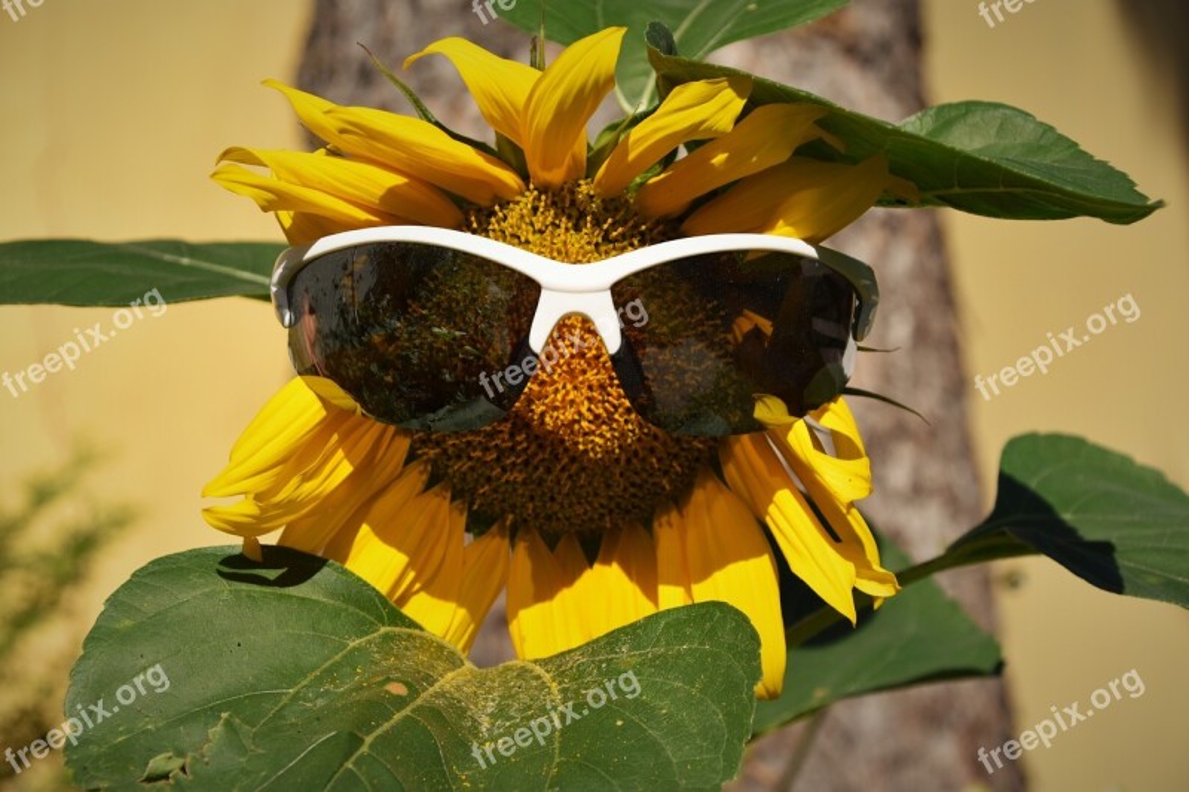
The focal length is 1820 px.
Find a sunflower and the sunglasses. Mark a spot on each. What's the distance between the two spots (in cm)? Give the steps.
Sunflower: at (572, 421), depth ≈ 47.1 cm
Sunglasses: at (512, 306), depth ≈ 43.9 cm
Offset across the image ≈ 3.1 cm
Depth offset = 47.1 - 43.9 = 3.2 cm
Total distance = sqrt(offset across the image^2 + depth offset^2) = sqrt(3.1^2 + 3.2^2) = 4.5 cm
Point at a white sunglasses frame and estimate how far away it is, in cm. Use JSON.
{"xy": [546, 271], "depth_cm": 43.4}
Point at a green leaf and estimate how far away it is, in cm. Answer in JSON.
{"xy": [388, 690], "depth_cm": 39.8}
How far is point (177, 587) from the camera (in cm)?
42.1
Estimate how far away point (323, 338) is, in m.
0.448
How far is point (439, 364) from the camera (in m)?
0.452
